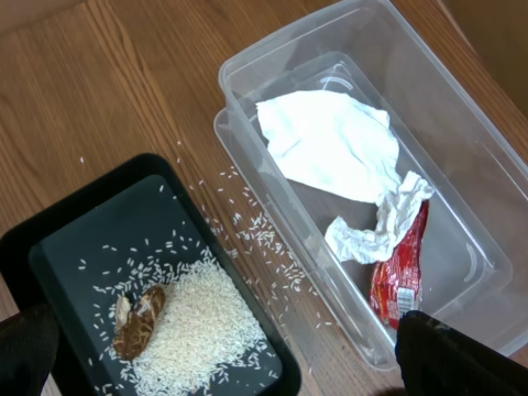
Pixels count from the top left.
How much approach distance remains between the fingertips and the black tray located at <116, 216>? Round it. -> 27 cm
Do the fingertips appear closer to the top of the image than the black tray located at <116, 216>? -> no
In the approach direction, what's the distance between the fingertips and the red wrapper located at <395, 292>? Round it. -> 21 cm
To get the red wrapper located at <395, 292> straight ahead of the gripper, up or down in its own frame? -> down
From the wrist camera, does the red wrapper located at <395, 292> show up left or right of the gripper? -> right
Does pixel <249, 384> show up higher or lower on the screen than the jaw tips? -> lower
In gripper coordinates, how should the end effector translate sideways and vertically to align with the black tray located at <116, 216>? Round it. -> 12 cm left, 11 cm down
